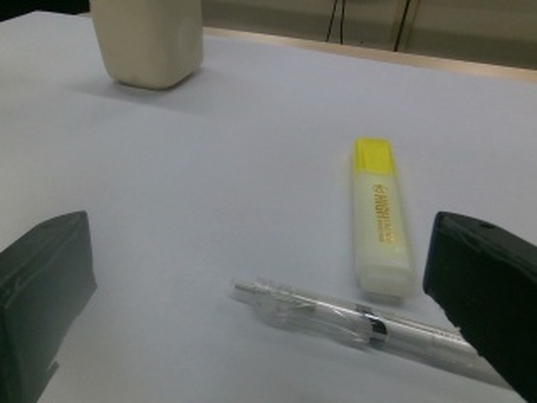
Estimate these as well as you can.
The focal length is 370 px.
Q: Which half, top or bottom, does the yellow cap at column 375, row 153 occupy after the frame is given a three-quarter turn clockwise?
A: top
Q: Would a camera move just long enough to touch the yellow cap at column 375, row 153 be too short to touch the pen at column 361, row 326?
A: no
Q: With view-space z negative in front of the camera, would the pen at column 361, row 326 or the yellow cap at column 375, row 153 have a z of greater magnitude? Answer the pen at column 361, row 326 or the yellow cap at column 375, row 153.
A: the yellow cap
